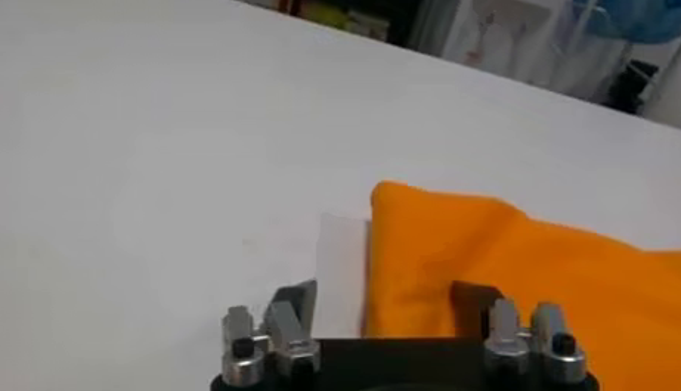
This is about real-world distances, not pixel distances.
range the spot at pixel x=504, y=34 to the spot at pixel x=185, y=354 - 56.6 inches
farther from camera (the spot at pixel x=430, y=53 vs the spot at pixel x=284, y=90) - The spot at pixel x=430, y=53
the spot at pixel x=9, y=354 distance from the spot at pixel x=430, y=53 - 59.6 inches
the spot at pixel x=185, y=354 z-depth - 7.6 inches
